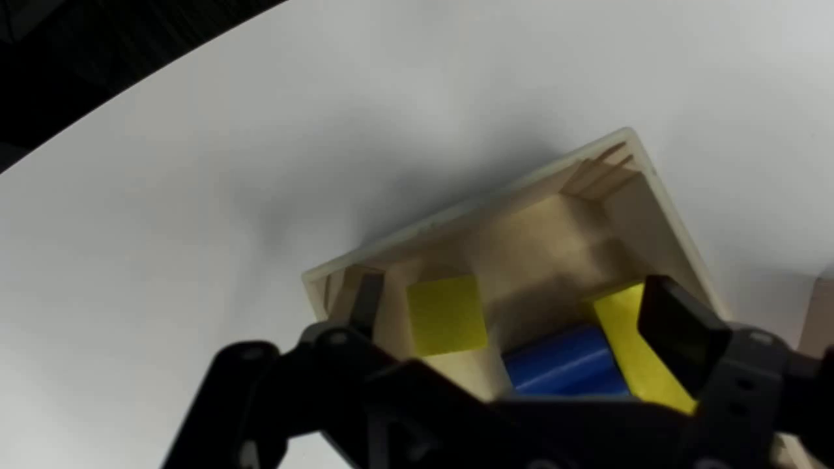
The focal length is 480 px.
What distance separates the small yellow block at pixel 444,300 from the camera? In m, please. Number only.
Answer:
0.201
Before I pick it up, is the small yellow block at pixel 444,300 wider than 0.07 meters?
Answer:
Nope
